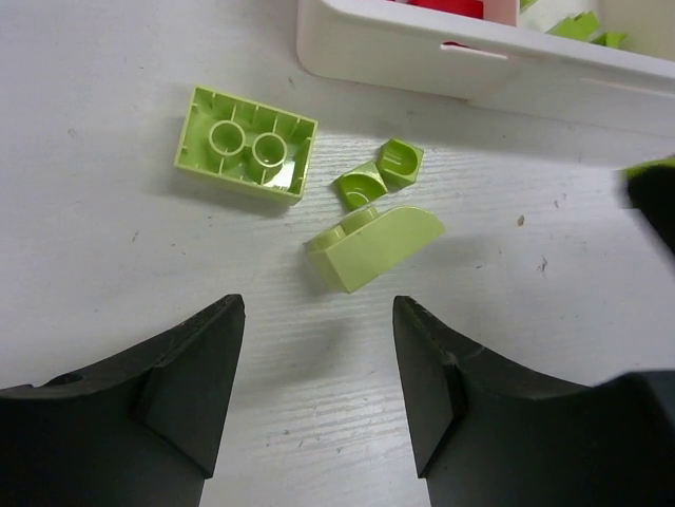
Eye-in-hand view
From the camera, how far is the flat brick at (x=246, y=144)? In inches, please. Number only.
6
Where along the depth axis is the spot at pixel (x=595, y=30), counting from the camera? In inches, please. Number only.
8
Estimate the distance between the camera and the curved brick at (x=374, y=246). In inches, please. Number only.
6
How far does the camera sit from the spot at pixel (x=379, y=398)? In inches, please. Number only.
7
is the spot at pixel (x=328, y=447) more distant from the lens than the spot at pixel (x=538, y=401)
Yes.
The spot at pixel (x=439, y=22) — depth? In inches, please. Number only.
5
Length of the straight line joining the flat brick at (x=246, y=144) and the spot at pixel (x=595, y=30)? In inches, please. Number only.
7
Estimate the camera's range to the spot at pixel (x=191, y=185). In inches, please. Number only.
7
